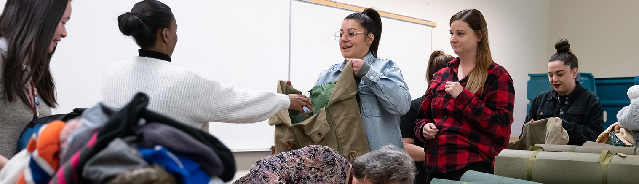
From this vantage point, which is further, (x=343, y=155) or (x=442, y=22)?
(x=442, y=22)

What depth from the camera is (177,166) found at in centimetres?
67

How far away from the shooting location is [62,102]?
270 cm

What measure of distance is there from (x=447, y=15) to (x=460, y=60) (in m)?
2.93

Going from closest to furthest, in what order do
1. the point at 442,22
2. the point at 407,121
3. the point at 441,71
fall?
the point at 441,71, the point at 407,121, the point at 442,22

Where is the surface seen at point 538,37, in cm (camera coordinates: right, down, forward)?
(280, -69, 618)

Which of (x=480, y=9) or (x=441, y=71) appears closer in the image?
(x=441, y=71)

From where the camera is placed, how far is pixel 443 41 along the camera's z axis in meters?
4.89

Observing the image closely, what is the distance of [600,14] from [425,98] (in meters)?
4.77

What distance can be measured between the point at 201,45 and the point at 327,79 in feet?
4.05

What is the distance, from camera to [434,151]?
6.78ft

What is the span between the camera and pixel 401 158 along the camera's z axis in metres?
1.76

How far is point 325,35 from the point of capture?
3.83 metres

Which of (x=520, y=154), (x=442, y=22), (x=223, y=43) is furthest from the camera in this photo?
(x=442, y=22)

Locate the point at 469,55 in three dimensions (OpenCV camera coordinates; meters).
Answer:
(0.65, -0.16, 2.09)

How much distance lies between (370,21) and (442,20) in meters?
2.90

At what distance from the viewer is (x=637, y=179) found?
59.7 inches

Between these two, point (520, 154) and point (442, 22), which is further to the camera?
point (442, 22)

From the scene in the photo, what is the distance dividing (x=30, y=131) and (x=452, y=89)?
1475 millimetres

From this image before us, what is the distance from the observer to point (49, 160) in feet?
2.34

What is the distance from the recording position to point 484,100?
200 centimetres

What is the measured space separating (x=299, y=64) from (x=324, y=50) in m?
0.28

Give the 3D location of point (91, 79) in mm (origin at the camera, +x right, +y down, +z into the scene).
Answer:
(-1315, -72, 2778)
